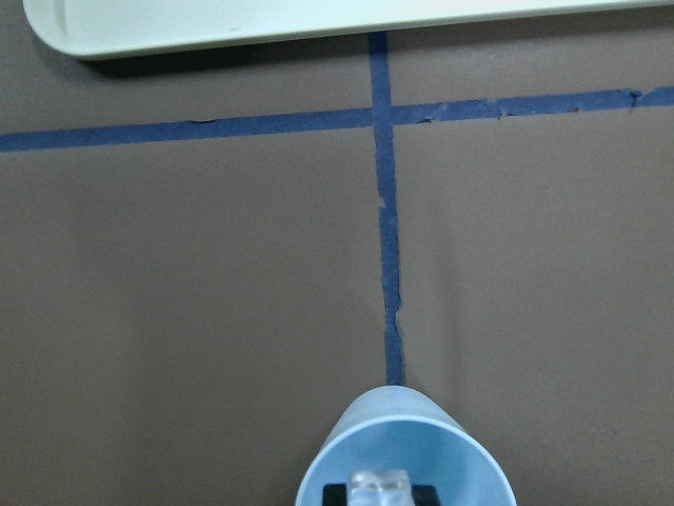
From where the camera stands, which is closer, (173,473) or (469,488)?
(469,488)

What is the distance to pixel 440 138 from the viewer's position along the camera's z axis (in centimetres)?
25.0

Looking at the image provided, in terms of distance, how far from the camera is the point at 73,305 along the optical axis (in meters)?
0.261

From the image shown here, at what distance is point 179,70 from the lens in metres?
0.259

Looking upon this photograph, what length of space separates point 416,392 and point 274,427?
0.076 metres

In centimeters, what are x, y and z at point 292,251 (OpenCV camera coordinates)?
(-2.4, 0.0, 25.4)

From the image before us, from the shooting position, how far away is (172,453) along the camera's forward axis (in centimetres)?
25.6

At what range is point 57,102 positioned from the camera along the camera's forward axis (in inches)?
10.34

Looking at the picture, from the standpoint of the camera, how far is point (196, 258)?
257 millimetres

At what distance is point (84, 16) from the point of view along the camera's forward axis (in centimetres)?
26.1

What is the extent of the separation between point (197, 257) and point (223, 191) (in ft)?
0.124

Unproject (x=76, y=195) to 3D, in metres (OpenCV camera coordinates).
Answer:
(-0.141, -0.030, 0.261)

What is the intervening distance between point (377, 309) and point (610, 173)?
13.6cm

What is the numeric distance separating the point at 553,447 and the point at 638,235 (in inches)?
4.51

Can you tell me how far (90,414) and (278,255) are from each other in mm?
132

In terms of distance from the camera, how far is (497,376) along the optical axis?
0.246m

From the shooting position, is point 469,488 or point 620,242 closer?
point 469,488

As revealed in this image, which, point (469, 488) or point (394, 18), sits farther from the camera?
point (394, 18)

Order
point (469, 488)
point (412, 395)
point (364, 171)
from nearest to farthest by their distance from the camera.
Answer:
point (469, 488)
point (412, 395)
point (364, 171)

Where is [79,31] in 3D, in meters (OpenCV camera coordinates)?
(-0.139, -0.119, 0.261)

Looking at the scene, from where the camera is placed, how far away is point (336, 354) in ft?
0.825

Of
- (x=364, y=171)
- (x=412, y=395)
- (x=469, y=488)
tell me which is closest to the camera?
(x=469, y=488)

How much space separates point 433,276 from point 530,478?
0.112 metres
